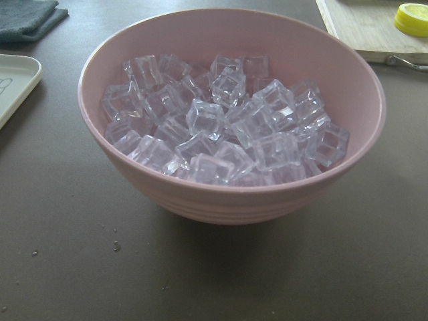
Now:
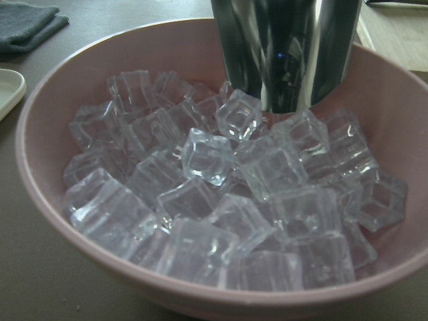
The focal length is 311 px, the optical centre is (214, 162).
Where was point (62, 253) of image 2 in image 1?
[96, 195]
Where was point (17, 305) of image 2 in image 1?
[67, 231]
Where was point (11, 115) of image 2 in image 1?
[33, 94]
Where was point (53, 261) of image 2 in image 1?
[90, 200]
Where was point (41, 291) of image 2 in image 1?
[84, 221]
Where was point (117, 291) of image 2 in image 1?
[142, 218]
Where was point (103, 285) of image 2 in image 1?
[132, 214]
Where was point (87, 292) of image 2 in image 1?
[120, 220]
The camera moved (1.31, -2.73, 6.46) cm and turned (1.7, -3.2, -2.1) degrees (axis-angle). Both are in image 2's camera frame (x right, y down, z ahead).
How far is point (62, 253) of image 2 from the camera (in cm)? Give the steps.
Match in image 1: (96, 195)
Lens distortion: small
With the camera's turn undone = (96, 195) rotated by (-1.7, 3.2, 2.1) degrees = (114, 200)
Shift in y = 200 - 253 = -53 px
Pixels from centre = 200 - 162 = 38 px
Depth = (focal length * move down - pixels from centre * move ahead) / shift = (311 * (-2.73) - 38 * 6.46) / (-53) = (-849.03 - 245.48) / (-53) = -1094.51 / (-53) = 20.7 cm
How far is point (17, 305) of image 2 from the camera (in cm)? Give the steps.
Match in image 1: (67, 231)
Lens distortion: small
With the camera's turn undone = (67, 231) rotated by (-1.7, 3.2, 2.1) degrees = (84, 234)
Shift in y = 234 - 305 = -71 px
Pixels from centre = 234 - 162 = 72 px
Depth = (focal length * move down - pixels from centre * move ahead) / shift = (311 * (-2.73) - 72 * 6.46) / (-71) = (-849.03 - 465.12) / (-71) = -1314.15 / (-71) = 18.5 cm
